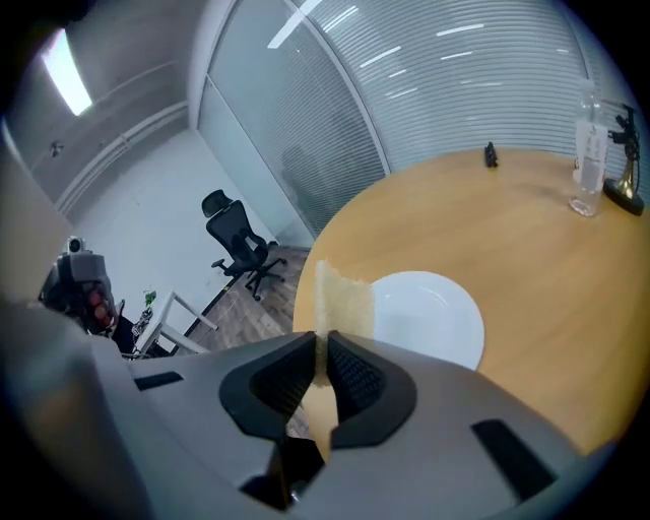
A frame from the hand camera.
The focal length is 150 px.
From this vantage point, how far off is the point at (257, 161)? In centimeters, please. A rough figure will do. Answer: 140 cm
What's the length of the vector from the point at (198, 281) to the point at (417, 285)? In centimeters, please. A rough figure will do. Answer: 284 cm
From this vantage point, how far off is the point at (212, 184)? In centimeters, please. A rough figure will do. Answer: 196 cm
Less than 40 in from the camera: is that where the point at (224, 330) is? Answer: no
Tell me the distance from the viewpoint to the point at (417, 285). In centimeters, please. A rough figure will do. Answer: 17 cm
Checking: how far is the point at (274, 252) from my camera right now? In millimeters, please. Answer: 2480 mm
